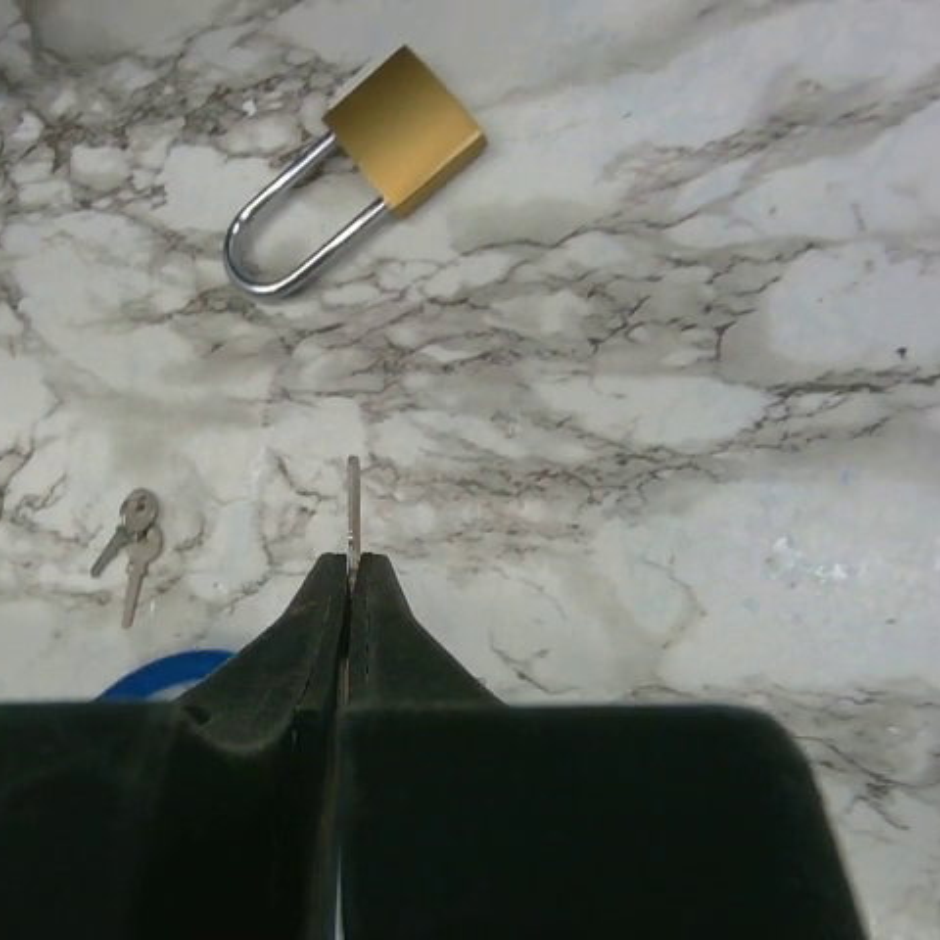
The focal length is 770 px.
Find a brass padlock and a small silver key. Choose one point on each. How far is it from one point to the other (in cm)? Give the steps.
Brass padlock: pixel (404, 128), depth ≈ 29.9 cm
Small silver key: pixel (145, 547), depth ≈ 32.5 cm
Difference across the image ≈ 19.9 cm
Depth difference = 32.5 − 29.9 = 2.6 cm
Straight-line distance = √(difference across the image² + depth difference²) = √(19.9² + 2.6²) = 20.1 cm
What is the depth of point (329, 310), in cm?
31.4
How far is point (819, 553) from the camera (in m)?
0.240
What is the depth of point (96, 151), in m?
0.374
